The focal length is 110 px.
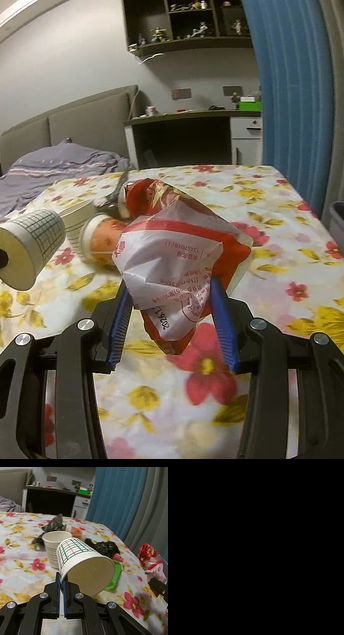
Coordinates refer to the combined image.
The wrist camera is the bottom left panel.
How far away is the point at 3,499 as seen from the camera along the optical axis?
1.044 meters

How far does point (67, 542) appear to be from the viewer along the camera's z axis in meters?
0.153

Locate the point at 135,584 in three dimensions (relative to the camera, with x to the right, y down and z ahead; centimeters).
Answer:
(17.6, 10.9, 30.7)

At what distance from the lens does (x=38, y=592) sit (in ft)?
0.614

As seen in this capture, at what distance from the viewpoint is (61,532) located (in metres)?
0.266

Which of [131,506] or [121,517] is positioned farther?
[121,517]

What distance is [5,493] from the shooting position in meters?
1.090

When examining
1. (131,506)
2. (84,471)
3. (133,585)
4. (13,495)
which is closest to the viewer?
(133,585)

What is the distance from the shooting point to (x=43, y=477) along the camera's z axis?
1422 mm

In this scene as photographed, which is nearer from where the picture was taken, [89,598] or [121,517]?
[89,598]

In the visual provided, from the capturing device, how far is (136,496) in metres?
0.607

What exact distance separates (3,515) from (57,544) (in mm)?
519

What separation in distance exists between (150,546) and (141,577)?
0.710 feet

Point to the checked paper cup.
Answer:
(80,564)

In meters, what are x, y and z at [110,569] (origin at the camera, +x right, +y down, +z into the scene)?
(0.035, 0.024, 0.131)

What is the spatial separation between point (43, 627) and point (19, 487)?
1.759m

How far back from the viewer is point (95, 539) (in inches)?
19.84

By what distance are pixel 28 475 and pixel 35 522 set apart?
142.4 centimetres
